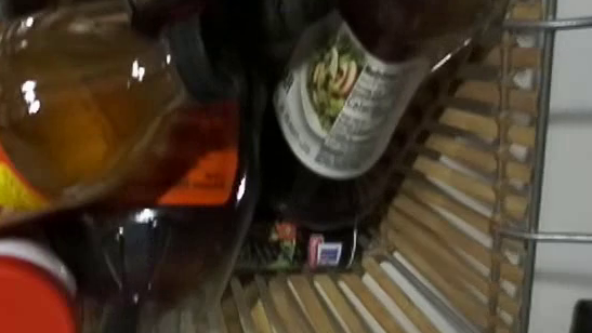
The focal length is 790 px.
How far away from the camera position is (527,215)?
354 millimetres

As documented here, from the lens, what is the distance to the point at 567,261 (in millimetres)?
498

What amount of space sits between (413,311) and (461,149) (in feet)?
0.32

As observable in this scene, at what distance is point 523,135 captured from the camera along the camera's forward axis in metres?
0.34

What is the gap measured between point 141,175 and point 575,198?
292mm

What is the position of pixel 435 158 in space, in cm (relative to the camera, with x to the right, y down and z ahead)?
(6.8, -0.3, 40.2)

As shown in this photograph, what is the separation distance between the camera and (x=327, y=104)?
0.33 m

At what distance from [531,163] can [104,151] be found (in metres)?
0.18

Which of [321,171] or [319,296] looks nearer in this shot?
[321,171]

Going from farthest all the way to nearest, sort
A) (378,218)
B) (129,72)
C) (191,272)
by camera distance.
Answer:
1. (378,218)
2. (191,272)
3. (129,72)

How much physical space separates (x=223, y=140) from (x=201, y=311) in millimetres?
106

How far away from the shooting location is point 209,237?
13.26 inches

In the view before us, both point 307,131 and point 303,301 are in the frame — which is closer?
point 307,131

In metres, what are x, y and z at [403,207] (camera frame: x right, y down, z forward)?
(0.054, 0.021, 0.417)

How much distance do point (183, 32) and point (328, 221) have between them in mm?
145

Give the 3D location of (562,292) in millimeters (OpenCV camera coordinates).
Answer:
(164, 79, 509)

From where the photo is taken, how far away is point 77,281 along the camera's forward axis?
32.7 centimetres

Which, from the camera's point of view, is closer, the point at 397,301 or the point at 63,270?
the point at 63,270

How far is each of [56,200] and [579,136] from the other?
31.1 centimetres

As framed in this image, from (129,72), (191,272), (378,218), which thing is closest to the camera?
(129,72)

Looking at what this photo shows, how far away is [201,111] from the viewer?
29.8 cm

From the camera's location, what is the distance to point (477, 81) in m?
0.36

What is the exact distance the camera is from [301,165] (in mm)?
362
